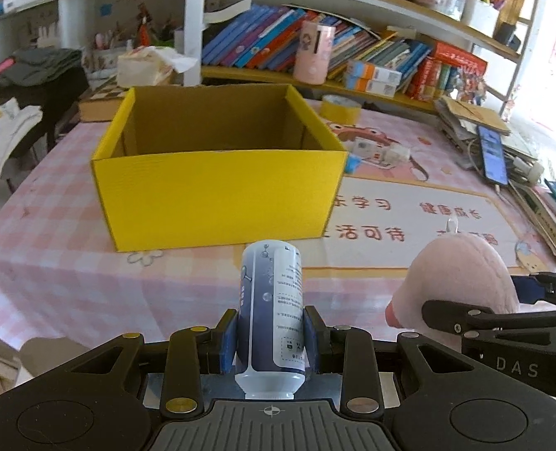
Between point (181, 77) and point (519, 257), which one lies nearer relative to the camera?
point (519, 257)

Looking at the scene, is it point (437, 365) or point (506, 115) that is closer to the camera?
point (437, 365)

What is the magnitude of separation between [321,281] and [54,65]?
0.858 m

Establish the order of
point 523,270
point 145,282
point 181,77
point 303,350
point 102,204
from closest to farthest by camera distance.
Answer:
1. point 303,350
2. point 102,204
3. point 145,282
4. point 523,270
5. point 181,77

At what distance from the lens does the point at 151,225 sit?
11.43 inches

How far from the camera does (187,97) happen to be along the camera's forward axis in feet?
1.350

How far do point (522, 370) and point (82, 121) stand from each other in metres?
0.721

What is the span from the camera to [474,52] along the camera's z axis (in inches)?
33.12

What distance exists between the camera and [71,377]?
0.059m

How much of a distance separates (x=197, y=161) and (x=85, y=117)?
17.66 inches

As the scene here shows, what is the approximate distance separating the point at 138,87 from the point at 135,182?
213 mm

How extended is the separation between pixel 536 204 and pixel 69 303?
863 millimetres

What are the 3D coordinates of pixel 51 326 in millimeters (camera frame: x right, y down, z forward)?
(-337, 147, 350)

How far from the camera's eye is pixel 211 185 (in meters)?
0.279

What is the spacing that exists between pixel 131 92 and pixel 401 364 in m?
0.433

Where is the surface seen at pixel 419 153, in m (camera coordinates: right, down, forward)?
(0.307, -0.160, 0.610)

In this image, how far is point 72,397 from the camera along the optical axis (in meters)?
0.052

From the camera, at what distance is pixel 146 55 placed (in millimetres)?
496

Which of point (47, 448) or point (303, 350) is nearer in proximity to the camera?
point (47, 448)

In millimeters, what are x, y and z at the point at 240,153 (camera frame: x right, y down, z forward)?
(-33, -63, 263)

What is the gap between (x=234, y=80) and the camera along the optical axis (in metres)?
0.767

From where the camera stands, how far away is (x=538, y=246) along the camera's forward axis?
1.433 ft

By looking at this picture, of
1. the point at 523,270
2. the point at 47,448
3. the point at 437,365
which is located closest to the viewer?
the point at 47,448
